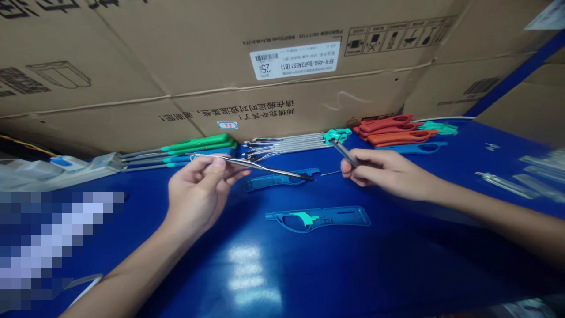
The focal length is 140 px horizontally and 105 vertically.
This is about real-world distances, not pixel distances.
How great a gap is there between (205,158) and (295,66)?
24.8 cm

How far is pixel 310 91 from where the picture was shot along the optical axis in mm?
288

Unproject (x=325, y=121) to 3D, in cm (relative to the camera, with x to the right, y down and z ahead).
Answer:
(9.9, -12.8, 36.6)

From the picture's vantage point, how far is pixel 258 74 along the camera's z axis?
9.75 inches

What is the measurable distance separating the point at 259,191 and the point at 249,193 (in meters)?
0.019

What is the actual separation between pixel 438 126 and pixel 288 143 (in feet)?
1.292

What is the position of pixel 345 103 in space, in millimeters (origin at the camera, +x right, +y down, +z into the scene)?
(134, -169, 324)

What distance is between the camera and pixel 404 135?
1.028ft

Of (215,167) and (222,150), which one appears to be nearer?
(215,167)

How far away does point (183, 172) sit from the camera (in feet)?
0.575

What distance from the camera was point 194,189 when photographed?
153 mm

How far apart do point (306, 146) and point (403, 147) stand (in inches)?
8.36

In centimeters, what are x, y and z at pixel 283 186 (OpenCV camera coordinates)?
(-0.6, 6.8, 27.0)

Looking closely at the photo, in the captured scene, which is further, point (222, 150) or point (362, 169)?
point (222, 150)

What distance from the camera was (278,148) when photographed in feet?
1.159

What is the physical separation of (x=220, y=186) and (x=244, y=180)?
77 millimetres

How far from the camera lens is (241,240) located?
210 millimetres

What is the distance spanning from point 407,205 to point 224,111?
41.2 cm

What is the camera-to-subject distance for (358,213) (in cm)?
21.6

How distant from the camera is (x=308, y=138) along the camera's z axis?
37.7 cm
